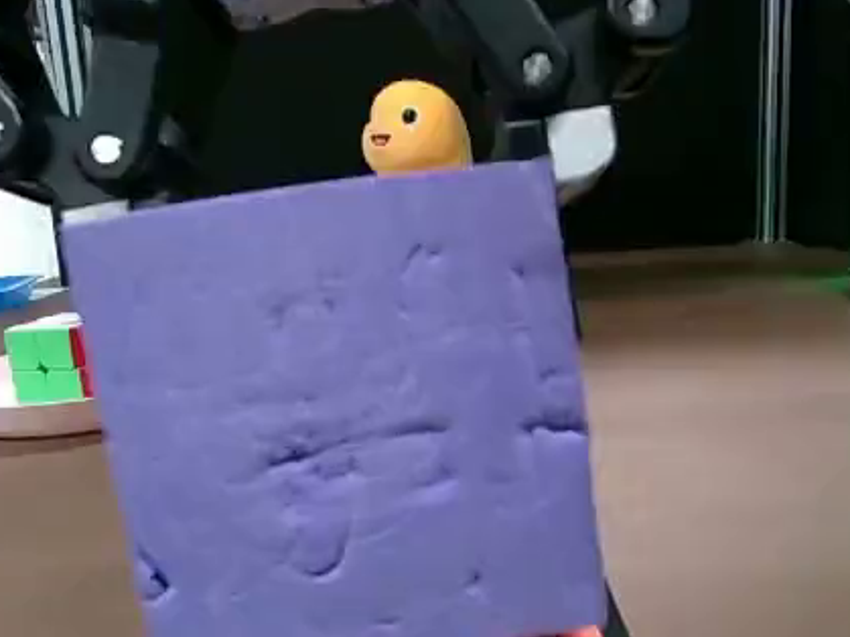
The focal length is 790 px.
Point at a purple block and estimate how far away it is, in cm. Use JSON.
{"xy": [333, 364], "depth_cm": 9.1}
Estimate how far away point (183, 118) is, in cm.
15.0
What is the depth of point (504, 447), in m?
0.093
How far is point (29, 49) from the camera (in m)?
0.148
